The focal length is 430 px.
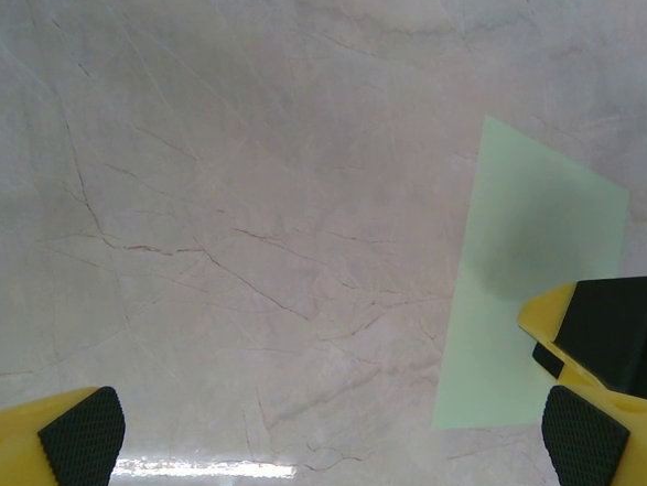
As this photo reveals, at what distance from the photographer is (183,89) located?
6.60 inches

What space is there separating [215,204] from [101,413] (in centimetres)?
10.3

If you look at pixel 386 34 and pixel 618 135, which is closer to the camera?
pixel 386 34

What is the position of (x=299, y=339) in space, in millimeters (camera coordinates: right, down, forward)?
(-11, 45, 200)

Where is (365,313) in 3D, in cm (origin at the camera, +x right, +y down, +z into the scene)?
(2.1, 3.6, 21.9)

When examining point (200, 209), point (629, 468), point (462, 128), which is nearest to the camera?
point (629, 468)

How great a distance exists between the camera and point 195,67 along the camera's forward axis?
16.9 cm

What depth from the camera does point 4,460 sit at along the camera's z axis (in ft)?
0.21

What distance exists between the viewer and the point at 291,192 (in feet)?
0.64

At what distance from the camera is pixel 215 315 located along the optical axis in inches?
7.05

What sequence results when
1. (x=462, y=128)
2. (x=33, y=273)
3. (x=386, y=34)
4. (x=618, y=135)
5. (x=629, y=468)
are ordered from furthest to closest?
(x=618, y=135) > (x=462, y=128) > (x=386, y=34) > (x=33, y=273) > (x=629, y=468)

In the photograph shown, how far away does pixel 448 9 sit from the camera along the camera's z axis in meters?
0.24

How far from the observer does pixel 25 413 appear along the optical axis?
77 mm

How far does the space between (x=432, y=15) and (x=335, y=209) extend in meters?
0.12

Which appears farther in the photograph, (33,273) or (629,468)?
(33,273)

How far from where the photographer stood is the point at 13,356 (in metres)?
0.14

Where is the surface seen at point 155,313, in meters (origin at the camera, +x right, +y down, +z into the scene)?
(-0.064, 0.027, 0.167)

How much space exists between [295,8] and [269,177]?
7.6 cm

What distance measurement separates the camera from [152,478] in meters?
0.17

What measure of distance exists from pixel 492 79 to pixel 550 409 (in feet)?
0.73

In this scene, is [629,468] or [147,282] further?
[147,282]

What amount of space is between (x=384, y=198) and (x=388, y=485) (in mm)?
156

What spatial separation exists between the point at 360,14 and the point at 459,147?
9.1 cm
